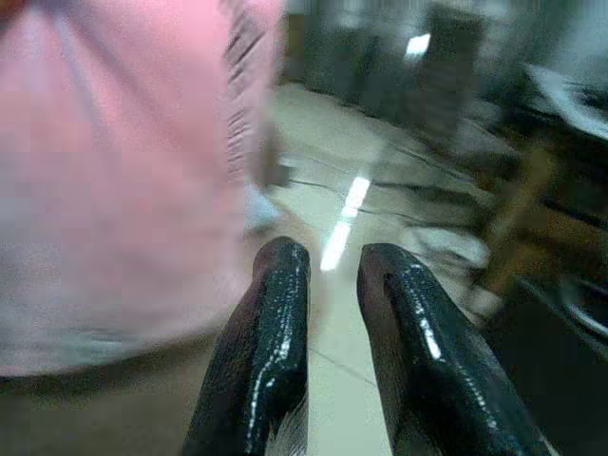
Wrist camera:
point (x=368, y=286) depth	0.085 m
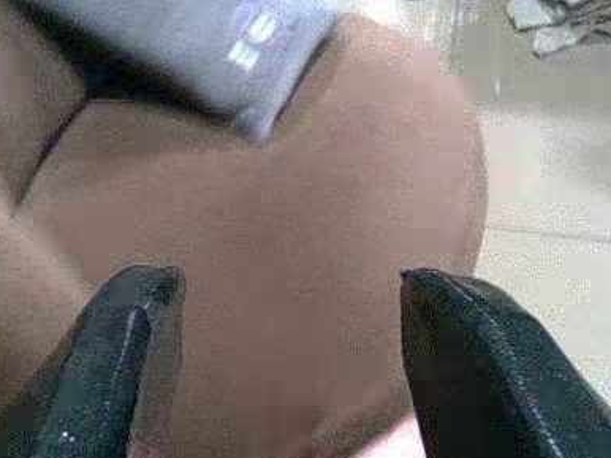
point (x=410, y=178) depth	0.642 m
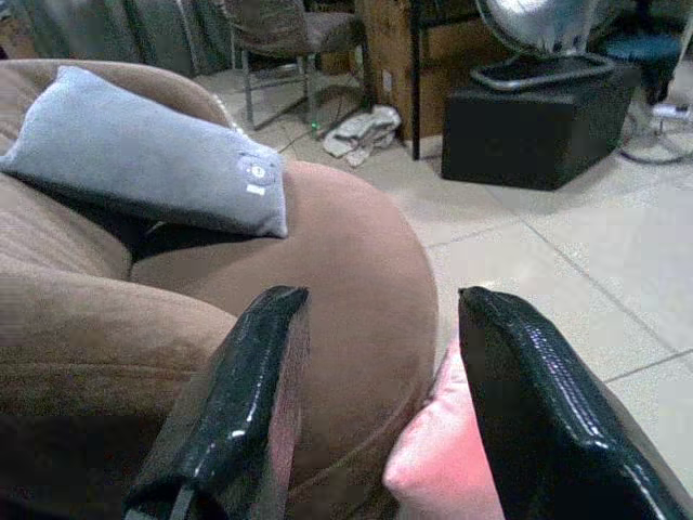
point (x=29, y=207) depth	0.578 m
